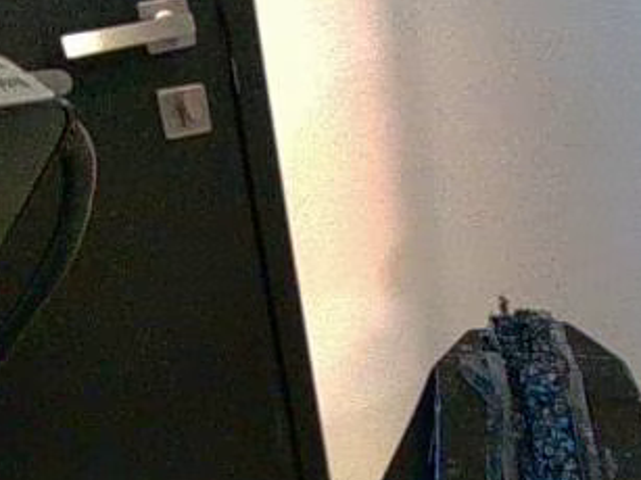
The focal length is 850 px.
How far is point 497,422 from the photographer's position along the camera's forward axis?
0.081 meters

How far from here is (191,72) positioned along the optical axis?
81.3 centimetres

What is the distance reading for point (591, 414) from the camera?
8.2 cm

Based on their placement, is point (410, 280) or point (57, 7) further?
point (410, 280)

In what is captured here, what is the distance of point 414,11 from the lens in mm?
899

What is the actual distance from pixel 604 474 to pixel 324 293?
0.861 meters

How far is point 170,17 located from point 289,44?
0.425ft

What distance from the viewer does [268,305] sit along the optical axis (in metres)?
0.900

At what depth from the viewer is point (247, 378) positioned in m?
0.900

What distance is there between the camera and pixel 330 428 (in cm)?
96.3

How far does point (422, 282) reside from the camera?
3.152 ft

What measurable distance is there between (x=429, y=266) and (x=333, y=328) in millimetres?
128

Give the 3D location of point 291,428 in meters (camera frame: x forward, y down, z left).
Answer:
(0.934, 0.207, 0.030)

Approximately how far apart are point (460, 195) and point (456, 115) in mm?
83

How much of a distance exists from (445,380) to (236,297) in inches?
31.43

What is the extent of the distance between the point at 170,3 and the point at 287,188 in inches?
8.54

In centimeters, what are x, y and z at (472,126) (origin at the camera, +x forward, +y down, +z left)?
(85.5, -11.6, -15.7)

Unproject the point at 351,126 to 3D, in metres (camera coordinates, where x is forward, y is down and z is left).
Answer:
(0.919, -0.122, -0.036)

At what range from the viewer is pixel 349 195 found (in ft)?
3.051
